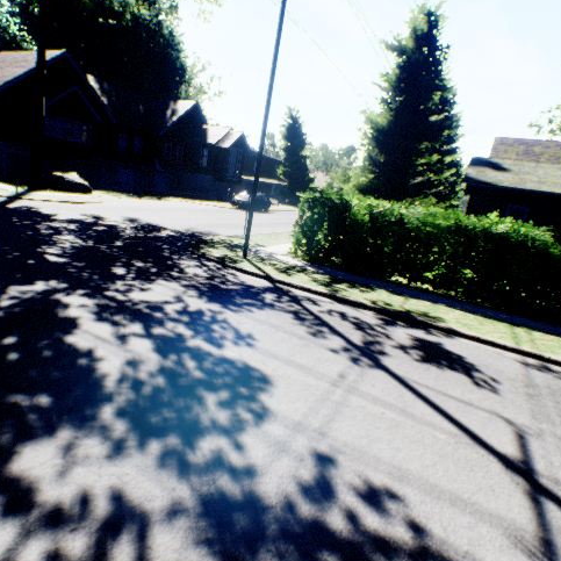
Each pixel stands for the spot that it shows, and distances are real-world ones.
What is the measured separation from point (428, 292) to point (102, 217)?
12935 mm

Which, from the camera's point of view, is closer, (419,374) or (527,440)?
(527,440)

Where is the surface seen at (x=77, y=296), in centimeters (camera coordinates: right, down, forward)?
(-363, 28, 635)

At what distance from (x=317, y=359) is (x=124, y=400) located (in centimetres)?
290

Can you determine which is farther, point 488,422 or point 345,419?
point 488,422

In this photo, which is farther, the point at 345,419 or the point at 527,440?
the point at 527,440

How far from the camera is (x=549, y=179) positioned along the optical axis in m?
23.0

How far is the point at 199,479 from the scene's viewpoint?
3060 mm

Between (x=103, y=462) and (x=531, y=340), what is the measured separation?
8734 mm

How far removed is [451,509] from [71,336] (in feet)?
15.7

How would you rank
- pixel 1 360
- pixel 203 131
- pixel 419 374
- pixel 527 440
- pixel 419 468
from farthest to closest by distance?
pixel 203 131
pixel 419 374
pixel 527 440
pixel 1 360
pixel 419 468

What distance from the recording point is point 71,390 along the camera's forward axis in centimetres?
381

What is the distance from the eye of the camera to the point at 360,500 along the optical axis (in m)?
3.22

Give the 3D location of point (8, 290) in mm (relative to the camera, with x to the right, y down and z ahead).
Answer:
(-4674, 175, 6038)

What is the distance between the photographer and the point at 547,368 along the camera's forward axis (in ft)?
24.0

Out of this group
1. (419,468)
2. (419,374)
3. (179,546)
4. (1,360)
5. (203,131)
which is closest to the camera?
(179,546)

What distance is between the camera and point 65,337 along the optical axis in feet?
16.1

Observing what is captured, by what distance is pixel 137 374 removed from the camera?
435 cm

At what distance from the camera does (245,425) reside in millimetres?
3855

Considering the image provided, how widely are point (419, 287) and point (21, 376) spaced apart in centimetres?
1142

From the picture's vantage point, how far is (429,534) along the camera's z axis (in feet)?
9.95

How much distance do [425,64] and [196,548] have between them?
19.3m

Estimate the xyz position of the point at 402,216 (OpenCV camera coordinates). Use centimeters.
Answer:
(361, -194, 1143)
